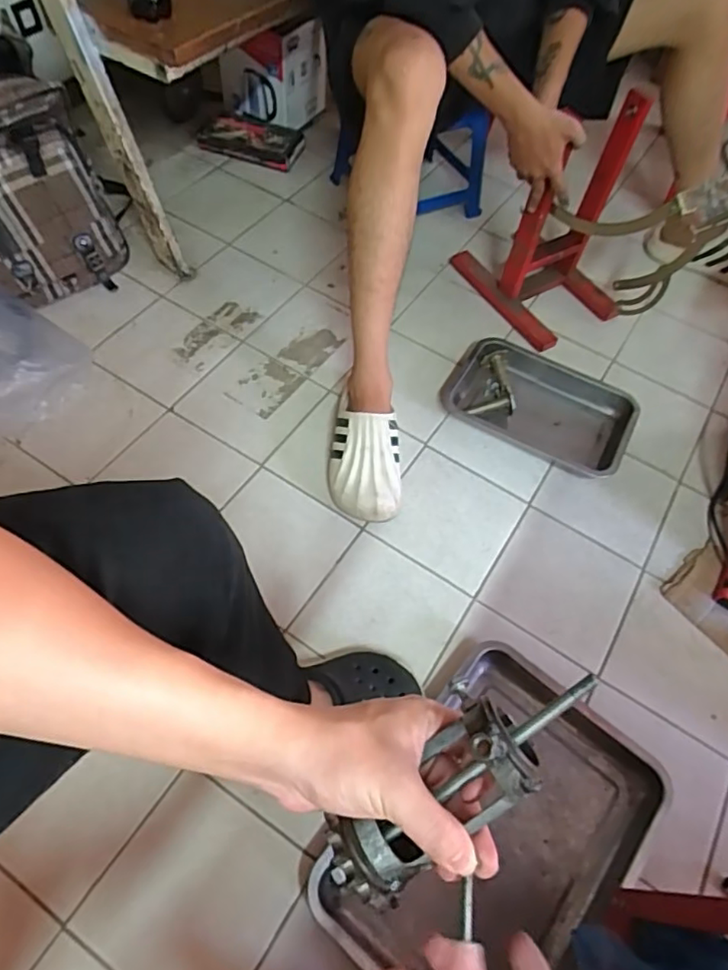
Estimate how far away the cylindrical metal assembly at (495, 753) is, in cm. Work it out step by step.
Edges: (335, 887), (591, 674)
True size ≈ 17.1 cm
Apparent size = √((591 - 335)² + (887 - 674)²) = 333 px
Focal length ≈ 600 px
Distance from the camera = focal length · true size / apparent size = 600 · 17.1 / 333 = 30.8 cm
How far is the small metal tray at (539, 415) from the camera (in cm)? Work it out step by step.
Edges: (452, 369), (627, 445)
True size ≈ 33.1 cm
Apparent size = √((627 - 452)² + (445 - 369)²) = 191 px
Distance from the camera = focal length · true size / apparent size = 600 · 33.1 / 191 = 104.0 cm
